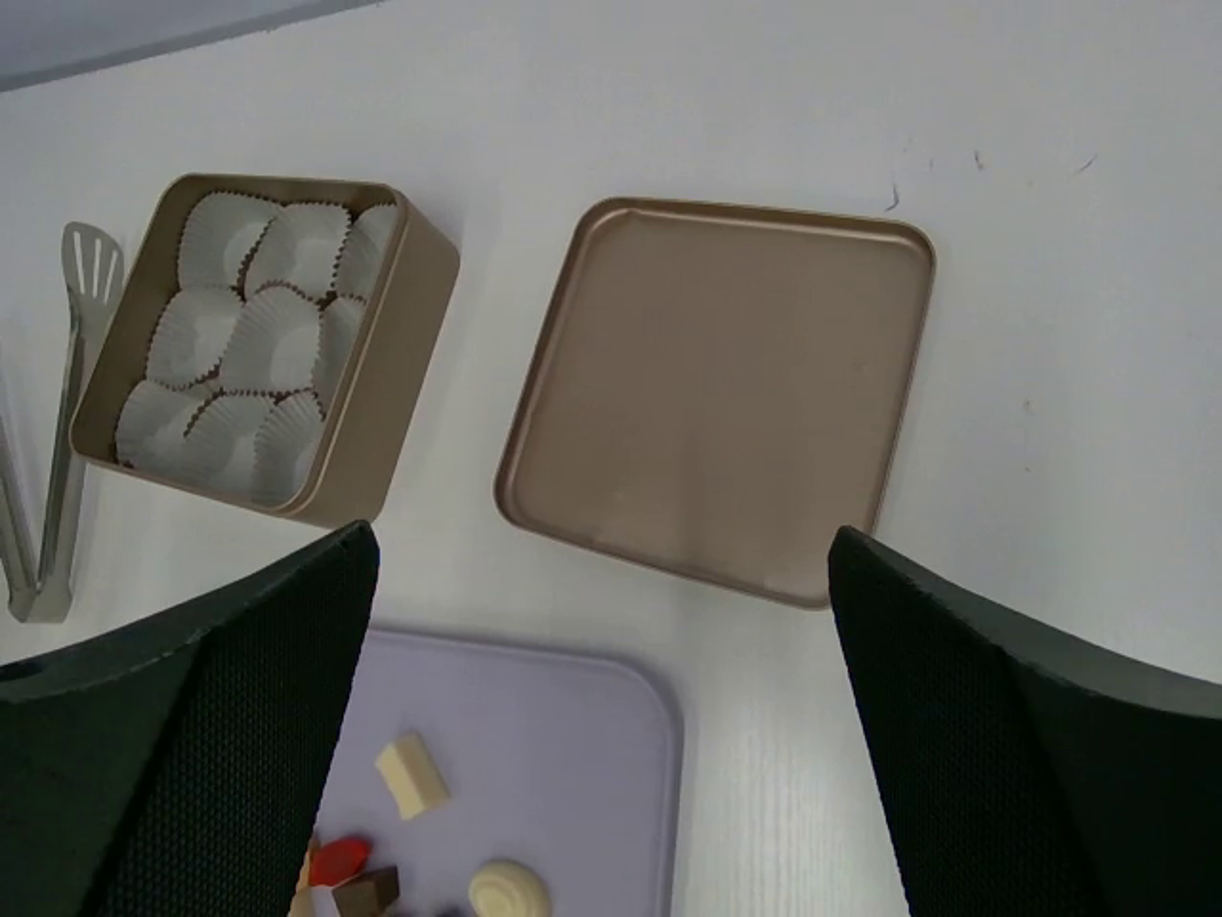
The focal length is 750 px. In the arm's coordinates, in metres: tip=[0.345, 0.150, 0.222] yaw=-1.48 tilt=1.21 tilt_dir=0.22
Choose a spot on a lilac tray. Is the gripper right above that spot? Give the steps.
Lilac tray: at (558, 746)
Where the gripper would land: (762, 632)
Error right in the image ~ -0.097 m
Error up in the image ~ -0.049 m
Image right, in the arm's axes = (cos(yaw), sin(yaw)) = (cos(-1.48), sin(-1.48)) = (0.091, -0.996)
Image up, in the arm's axes = (-sin(yaw), cos(yaw)) = (0.996, 0.091)
Move = error right * image right + error up * image up = -0.097 * (0.091, -0.996) + (-0.049) * (0.996, 0.091) = (-0.058, 0.092) m
Goal = tip + move = (0.345, 0.150) + (-0.058, 0.092) = (0.287, 0.242) m
Length of the move = sqrt((-0.058)**2 + 0.092**2) = 0.109 m
Lined up (within 0.02 m)? 0.109 >= 0.02, so no
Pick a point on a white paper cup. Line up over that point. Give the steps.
White paper cup: at (226, 224)
Where the gripper would land: (762, 632)
Error right in the image ~ -0.314 m
Error up in the image ~ 0.256 m
Image right, in the arm's axes = (cos(yaw), sin(yaw)) = (cos(-1.48), sin(-1.48)) = (0.091, -0.996)
Image up, in the arm's axes = (-sin(yaw), cos(yaw)) = (0.996, 0.091)
Move = error right * image right + error up * image up = -0.314 * (0.091, -0.996) + 0.256 * (0.996, 0.091) = (0.226, 0.336) m
Goal = tip + move = (0.345, 0.150) + (0.226, 0.336) = (0.571, 0.486) m
Length of the move = sqrt(0.226**2 + 0.336**2) = 0.405 m
Lined up before the move (within 0.02 m)? 0.405 >= 0.02, so no
